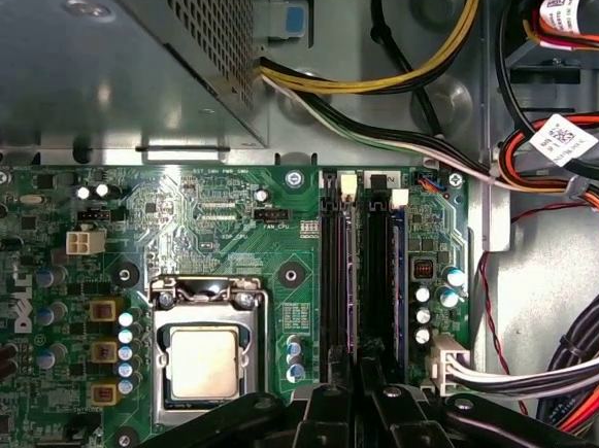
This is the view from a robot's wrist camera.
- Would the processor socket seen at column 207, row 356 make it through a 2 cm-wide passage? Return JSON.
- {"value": false}
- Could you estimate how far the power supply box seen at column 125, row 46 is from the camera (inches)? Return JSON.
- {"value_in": 3}
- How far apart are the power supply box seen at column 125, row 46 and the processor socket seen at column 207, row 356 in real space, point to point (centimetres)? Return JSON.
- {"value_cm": 14}
